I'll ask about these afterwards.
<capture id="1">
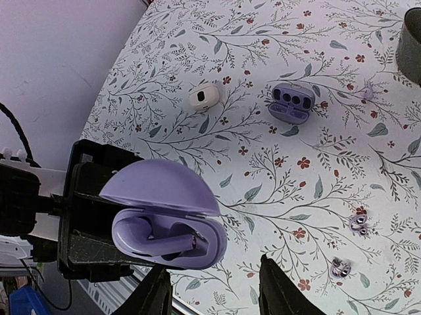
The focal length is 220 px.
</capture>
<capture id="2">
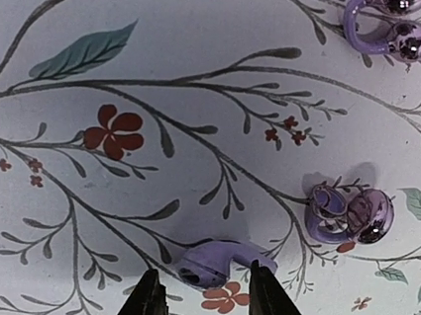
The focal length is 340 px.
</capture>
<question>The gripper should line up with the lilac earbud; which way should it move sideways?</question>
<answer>right</answer>
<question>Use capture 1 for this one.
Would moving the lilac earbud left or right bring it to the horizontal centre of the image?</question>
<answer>right</answer>
